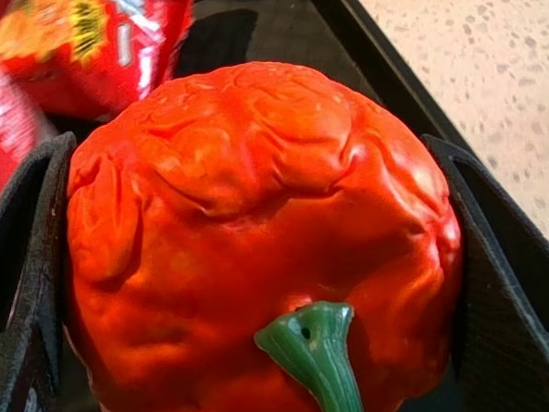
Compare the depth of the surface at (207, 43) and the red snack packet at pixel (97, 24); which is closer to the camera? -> I'd say the red snack packet at pixel (97, 24).
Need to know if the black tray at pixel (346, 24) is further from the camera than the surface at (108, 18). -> Yes
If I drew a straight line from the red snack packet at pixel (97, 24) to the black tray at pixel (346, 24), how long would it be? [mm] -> I'd say 102 mm.
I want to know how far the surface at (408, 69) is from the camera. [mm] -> Somewhere near 237 mm.
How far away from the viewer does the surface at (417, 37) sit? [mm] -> The camera is 253 mm from the surface at (417, 37).
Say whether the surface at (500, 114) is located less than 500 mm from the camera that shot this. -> Yes
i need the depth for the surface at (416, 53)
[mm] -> Roughly 250 mm.
